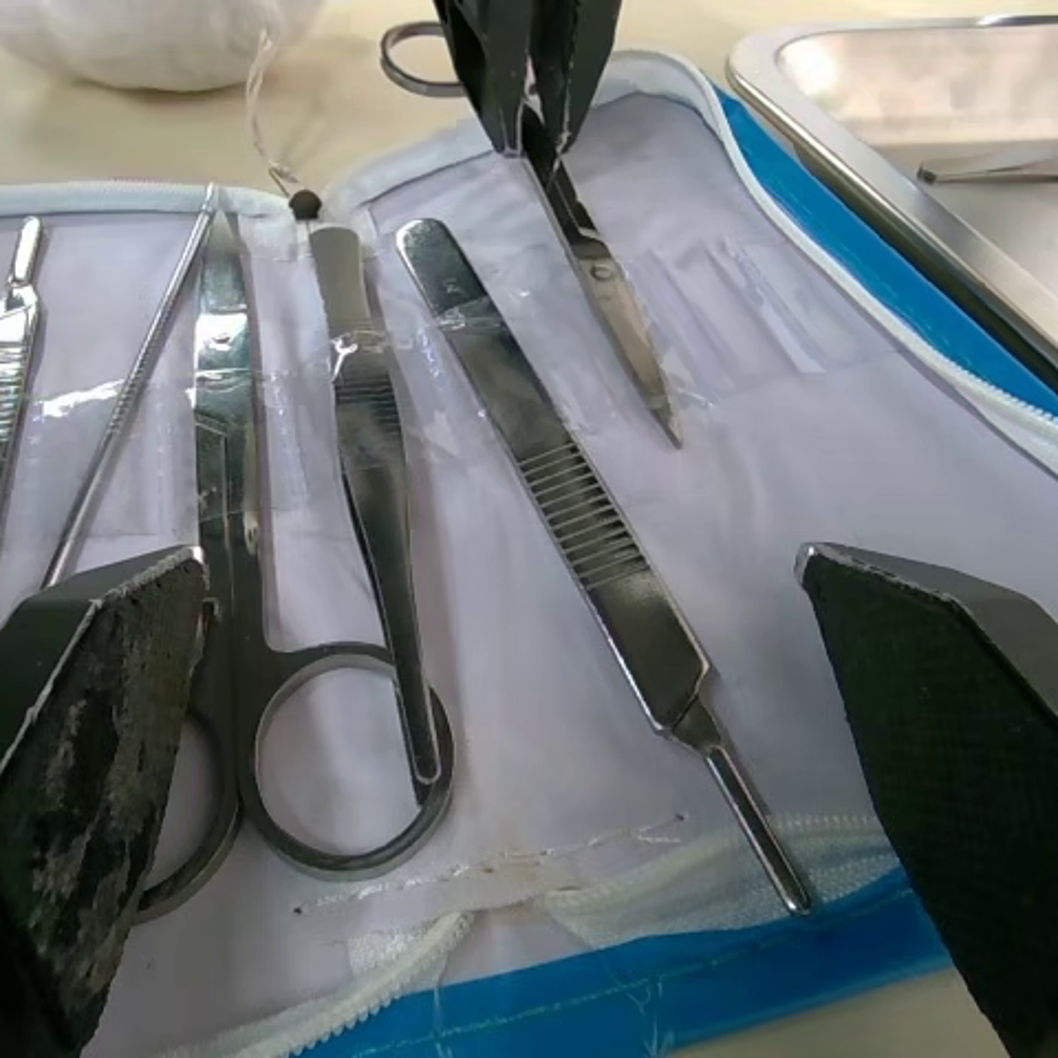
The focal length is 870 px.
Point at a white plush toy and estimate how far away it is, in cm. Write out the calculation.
Location: (179, 45)
Opposite edges: (3, 45), (287, 45)
Size in pixels = 287 - 3 = 284 px
Actual size ≈ 7.5 cm
Depth = focal length × actual size / size in pixels = 870 × 7.5 / 284 = 23.0 cm
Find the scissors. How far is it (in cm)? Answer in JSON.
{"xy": [241, 682], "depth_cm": 9.6}
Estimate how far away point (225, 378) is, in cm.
13.0
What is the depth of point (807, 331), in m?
0.129
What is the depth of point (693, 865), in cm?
8.2
